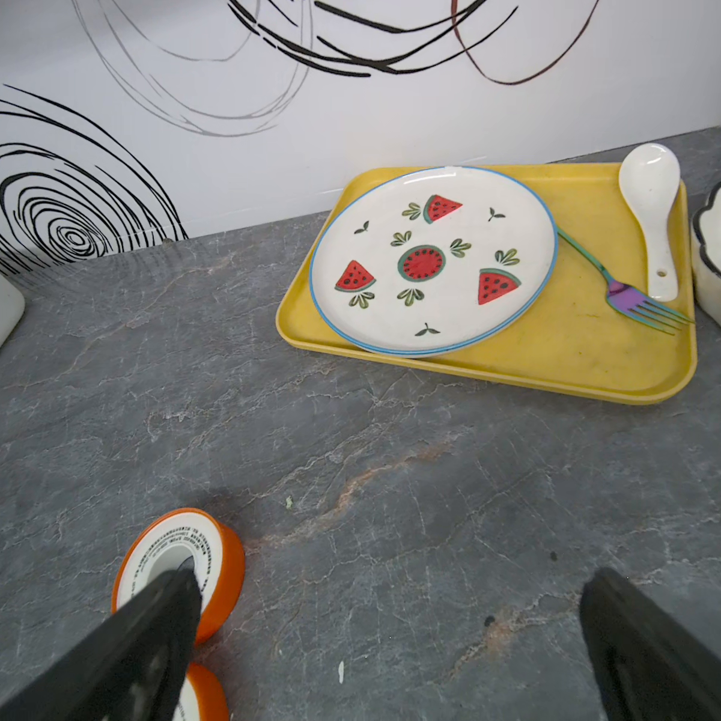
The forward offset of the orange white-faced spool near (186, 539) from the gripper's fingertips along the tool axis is 113 millimetres.
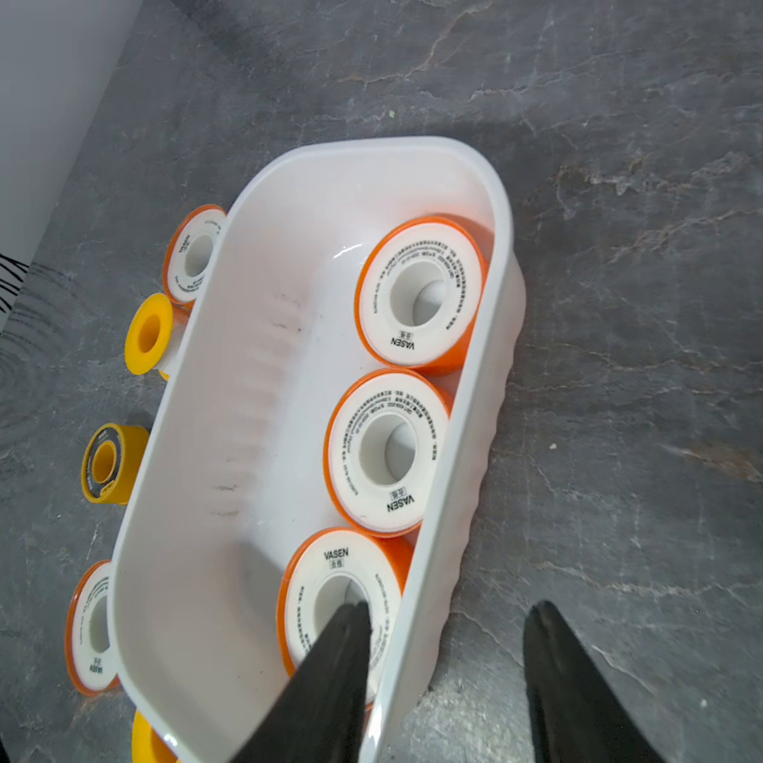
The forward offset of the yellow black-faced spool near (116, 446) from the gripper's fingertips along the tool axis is 193 millimetres.
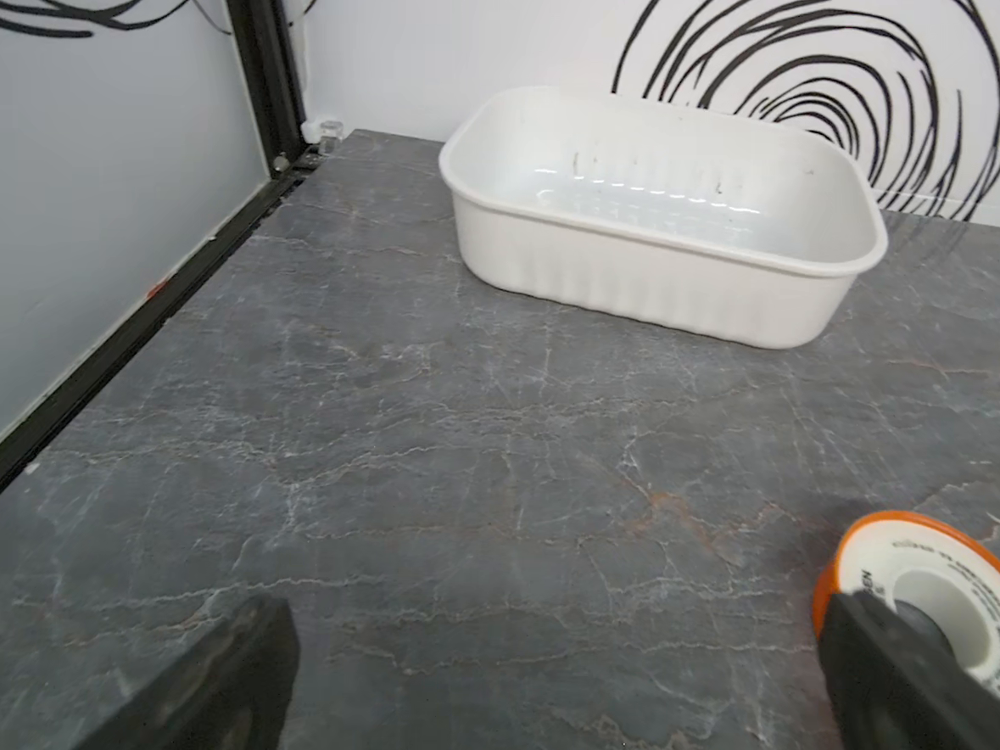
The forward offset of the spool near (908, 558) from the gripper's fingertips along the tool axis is 84 millimetres.
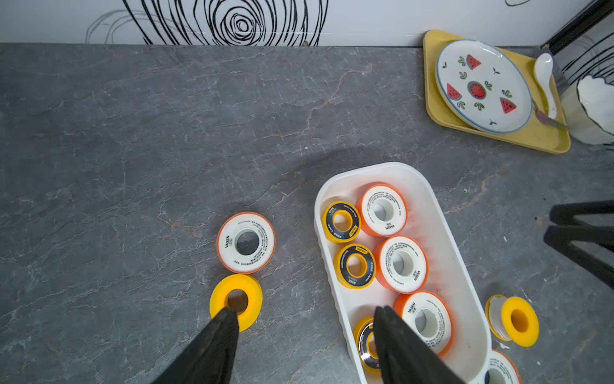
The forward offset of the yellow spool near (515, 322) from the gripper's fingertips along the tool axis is 131 millimetres.
